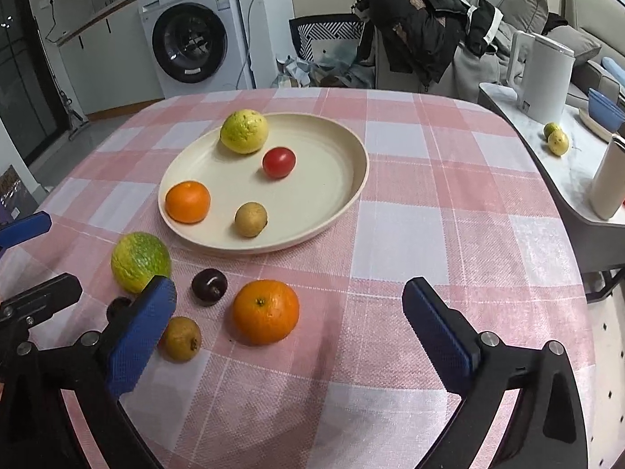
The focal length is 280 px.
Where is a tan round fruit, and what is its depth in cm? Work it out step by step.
Pixel: (250, 219)
Edge pixels: (237, 232), (263, 206)
Span in the image = sqrt((263 - 237)^2 + (232 - 206)^2) = 37 px
Physical span: about 2.7 cm
Depth = focal length * physical span / span in the image = 280 * 2.7 / 37 = 20.4 cm
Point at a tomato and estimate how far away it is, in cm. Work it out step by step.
Pixel: (280, 160)
Edge pixels: (266, 174), (290, 150)
Span in the image = sqrt((290 - 266)^2 + (174 - 150)^2) = 34 px
Physical span: about 3.2 cm
Depth = focal length * physical span / span in the image = 280 * 3.2 / 34 = 26.4 cm
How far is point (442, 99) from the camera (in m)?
0.358
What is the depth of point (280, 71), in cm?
134.2
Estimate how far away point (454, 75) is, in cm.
83.6
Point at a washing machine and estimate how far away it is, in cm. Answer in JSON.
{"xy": [190, 16], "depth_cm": 112.0}
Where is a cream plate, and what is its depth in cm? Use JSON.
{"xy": [327, 180], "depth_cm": 25.1}
